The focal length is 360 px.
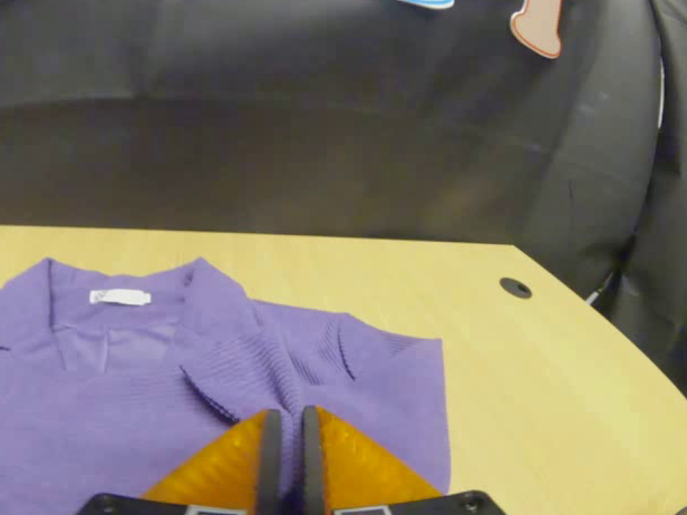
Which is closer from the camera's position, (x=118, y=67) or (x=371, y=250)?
(x=118, y=67)

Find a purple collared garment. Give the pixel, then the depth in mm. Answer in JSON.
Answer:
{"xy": [23, 399], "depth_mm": 150}

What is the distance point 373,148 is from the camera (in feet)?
1.474

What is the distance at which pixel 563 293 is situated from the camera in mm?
499

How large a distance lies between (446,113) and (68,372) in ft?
1.773

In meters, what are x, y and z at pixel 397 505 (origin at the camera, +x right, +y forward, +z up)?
(0.018, 0.072, -0.074)

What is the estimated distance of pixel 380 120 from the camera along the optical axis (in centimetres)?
42.9

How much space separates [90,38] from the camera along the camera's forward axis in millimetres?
260

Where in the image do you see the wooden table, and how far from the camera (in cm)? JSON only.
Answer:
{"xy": [559, 399], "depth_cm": 27.3}

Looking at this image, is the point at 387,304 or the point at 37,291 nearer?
the point at 37,291

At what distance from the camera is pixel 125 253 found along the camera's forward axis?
356mm

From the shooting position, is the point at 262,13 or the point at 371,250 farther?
the point at 371,250

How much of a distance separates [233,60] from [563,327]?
1.817 ft

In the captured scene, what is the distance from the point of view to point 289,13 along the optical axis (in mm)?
319

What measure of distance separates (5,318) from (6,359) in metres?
0.048

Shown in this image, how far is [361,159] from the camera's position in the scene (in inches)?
17.89

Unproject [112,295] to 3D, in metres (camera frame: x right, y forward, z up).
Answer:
(-0.210, 0.276, -0.042)

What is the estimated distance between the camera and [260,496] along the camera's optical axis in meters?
0.081

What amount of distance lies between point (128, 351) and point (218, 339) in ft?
0.242
